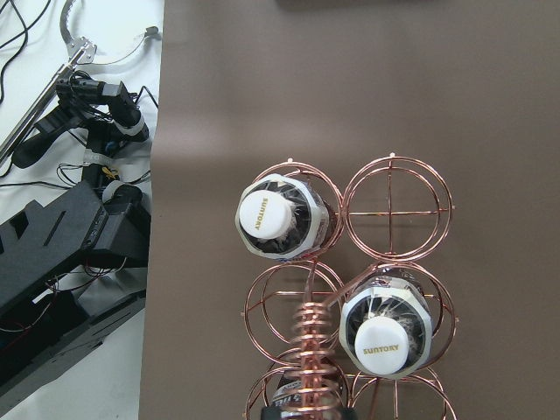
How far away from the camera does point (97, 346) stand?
610mm

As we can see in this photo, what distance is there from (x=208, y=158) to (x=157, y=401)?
0.980 ft

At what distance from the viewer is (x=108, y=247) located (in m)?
0.473

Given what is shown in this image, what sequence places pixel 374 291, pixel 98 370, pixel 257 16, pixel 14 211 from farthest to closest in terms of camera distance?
pixel 14 211
pixel 98 370
pixel 257 16
pixel 374 291

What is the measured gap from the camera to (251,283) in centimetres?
47.9

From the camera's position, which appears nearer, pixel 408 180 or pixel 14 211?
pixel 408 180

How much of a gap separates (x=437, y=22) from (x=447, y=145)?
0.142 metres

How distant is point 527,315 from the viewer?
427 millimetres

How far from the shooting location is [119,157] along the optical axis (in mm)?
627

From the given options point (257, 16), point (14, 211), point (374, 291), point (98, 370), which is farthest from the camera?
point (14, 211)

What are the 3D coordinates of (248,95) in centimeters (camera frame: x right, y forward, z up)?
(-3.8, 49.4, 14.1)

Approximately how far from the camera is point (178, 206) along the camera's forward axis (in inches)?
19.66

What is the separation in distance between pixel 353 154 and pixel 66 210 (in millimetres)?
366

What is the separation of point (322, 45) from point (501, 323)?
0.369 meters

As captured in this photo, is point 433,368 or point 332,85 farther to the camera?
point 332,85

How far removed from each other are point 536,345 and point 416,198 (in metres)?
0.196

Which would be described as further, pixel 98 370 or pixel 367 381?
pixel 98 370

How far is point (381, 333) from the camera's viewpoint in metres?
0.259

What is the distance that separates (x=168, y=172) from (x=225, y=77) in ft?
0.448

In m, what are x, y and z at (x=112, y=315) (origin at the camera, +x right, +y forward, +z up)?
(-0.198, 0.479, -0.121)

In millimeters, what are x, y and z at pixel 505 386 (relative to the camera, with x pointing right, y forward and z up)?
(236, 426, -183)

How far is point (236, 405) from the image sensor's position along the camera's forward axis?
0.473m

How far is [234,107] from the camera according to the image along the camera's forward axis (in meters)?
0.496
